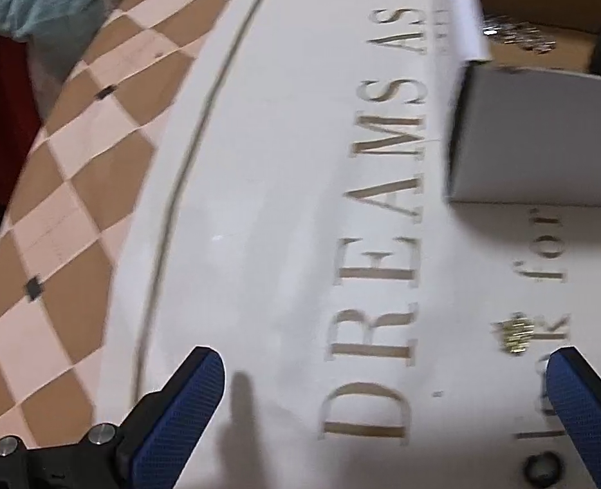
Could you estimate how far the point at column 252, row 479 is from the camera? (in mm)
119 mm from the camera.
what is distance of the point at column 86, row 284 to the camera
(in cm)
Depth: 16.3 cm.
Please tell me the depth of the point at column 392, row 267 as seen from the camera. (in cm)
Maybe 13.5 cm.
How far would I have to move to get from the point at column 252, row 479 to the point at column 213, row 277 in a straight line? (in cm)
About 7.5 cm, straight-line.
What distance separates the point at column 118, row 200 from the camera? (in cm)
It's about 17.6 cm away.
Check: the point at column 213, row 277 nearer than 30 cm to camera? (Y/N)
Y
